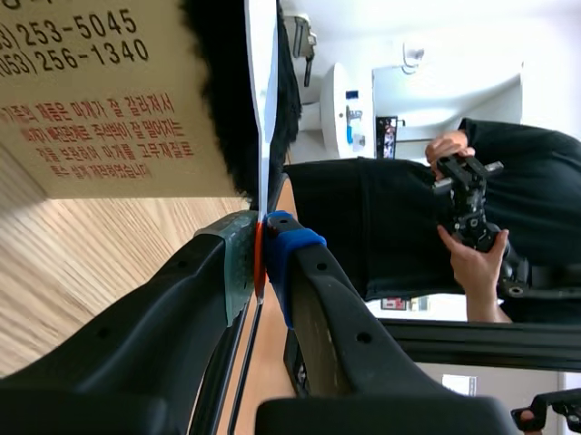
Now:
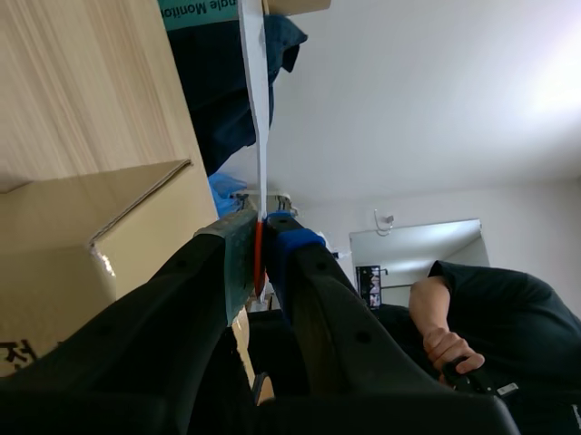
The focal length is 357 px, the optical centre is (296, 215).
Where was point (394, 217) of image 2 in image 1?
[425, 51]
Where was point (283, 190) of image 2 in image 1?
[301, 10]
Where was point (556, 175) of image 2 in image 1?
out of view
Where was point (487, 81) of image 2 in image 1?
out of view
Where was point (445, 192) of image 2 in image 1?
[489, 23]
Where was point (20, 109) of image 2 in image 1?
out of view
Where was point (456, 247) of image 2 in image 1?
[488, 95]
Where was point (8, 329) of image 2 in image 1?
out of view
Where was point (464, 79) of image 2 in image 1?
out of view
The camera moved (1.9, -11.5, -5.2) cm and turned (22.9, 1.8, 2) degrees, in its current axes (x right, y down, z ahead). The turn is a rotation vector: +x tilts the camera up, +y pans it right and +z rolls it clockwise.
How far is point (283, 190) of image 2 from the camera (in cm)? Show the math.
In image 1: (301, 10)
Lens distortion: small
Without the rotation = (301, 10) rotated by (-22.9, -1.8, -2) degrees = (286, 171)
Disparity in y = 171 - 190 = -19 px
Pixels from centre = 171 - 215 = -44 px
Depth = (focal length * move down - pixels from centre * move ahead) / disparity = (357 * (-11.5) - (-44) * (-5.2)) / (-19) = (-4105.5 - 228.8) / (-19) = -4334.3 / (-19) = 228.1 cm
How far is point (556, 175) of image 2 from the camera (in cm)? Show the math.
In image 1: out of view, so can't triangulate
Estimated depth ≈ 221.6 cm
